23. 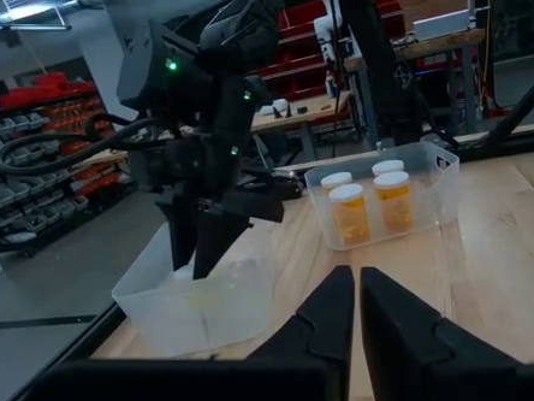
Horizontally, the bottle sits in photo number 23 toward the right.
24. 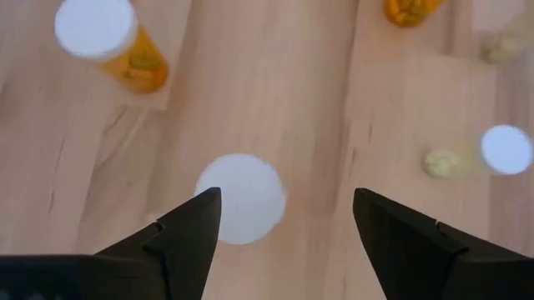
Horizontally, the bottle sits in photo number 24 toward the left.
